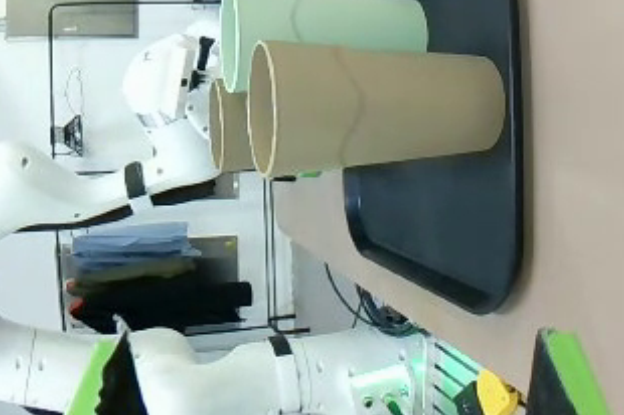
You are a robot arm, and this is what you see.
From one end to the other, the tan cup at (331, 107) is roughly 17.1 cm.
Measured across, the tan cup at (331, 107) comes to 6.7 cm.
The black tray at (439, 220) is at a depth of 56.5 cm.
